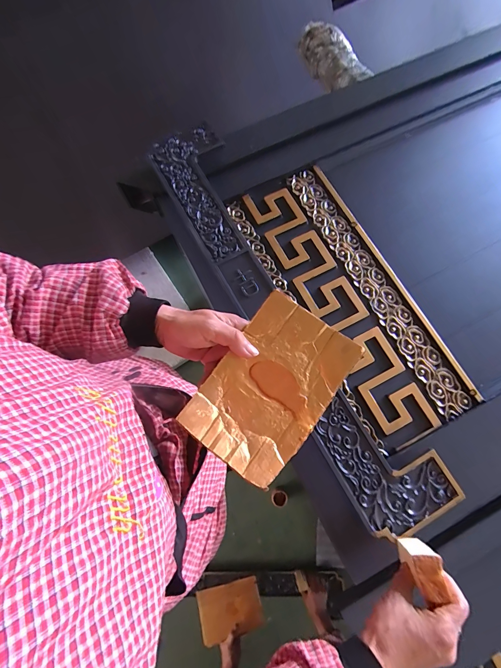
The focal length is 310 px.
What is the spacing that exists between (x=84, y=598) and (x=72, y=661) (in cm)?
2.7

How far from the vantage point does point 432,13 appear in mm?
1276

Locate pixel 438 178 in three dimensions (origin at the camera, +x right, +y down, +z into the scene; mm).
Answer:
(397, -329, 652)

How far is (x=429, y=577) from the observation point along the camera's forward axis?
1.085 ft

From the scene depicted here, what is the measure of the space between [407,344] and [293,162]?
0.425 meters

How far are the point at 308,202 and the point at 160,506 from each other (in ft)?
1.940

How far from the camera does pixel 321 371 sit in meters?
0.311

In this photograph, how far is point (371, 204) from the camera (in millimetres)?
645

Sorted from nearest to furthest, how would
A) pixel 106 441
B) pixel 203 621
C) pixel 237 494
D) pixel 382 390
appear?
pixel 106 441 < pixel 382 390 < pixel 203 621 < pixel 237 494

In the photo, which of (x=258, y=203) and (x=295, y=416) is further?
(x=258, y=203)

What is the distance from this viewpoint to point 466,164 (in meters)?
0.652

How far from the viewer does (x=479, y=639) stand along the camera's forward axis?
41.8cm

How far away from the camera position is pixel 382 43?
127.9 centimetres

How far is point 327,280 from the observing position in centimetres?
58.0

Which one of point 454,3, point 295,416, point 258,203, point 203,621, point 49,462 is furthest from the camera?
point 454,3

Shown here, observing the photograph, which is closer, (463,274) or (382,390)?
(382,390)

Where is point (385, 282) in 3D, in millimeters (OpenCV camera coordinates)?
(254, -97, 579)

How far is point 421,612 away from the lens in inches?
12.68

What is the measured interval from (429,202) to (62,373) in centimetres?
72.5

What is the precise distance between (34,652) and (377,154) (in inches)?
33.04

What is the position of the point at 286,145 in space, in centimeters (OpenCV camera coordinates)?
(7.4, -38.2, 62.2)

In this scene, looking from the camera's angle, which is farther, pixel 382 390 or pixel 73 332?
pixel 382 390

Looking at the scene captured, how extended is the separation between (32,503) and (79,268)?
258 millimetres
